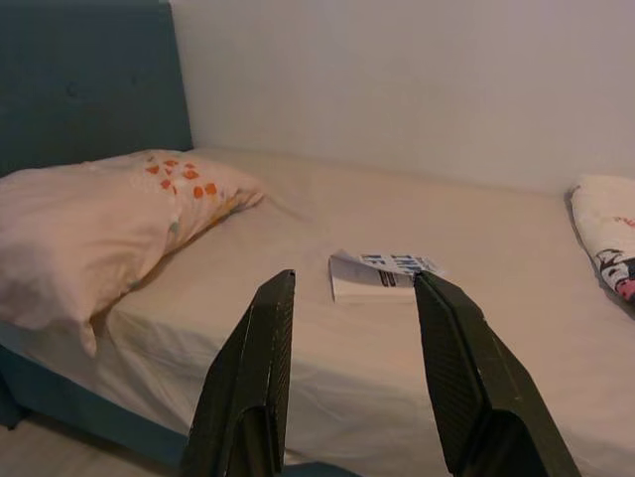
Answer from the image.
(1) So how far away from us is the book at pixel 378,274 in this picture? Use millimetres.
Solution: about 745 millimetres
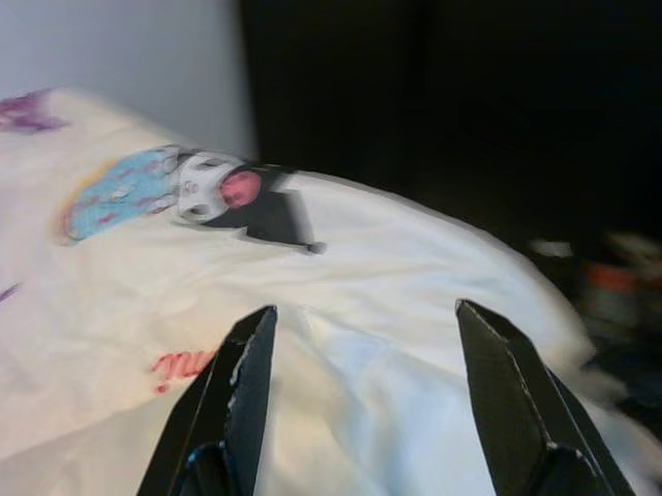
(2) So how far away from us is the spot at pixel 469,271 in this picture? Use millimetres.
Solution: about 346 millimetres
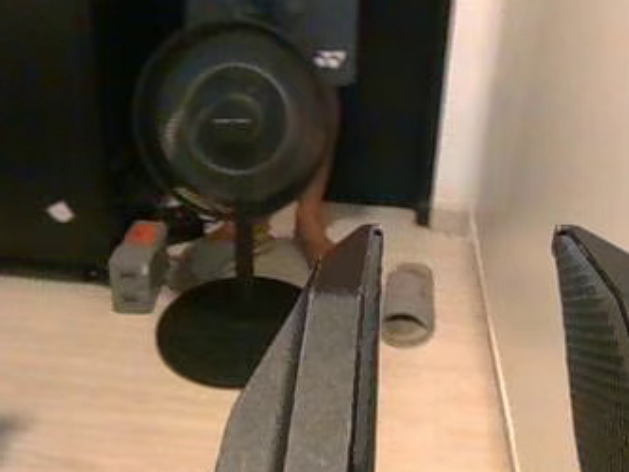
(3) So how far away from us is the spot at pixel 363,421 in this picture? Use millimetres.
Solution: about 74 millimetres
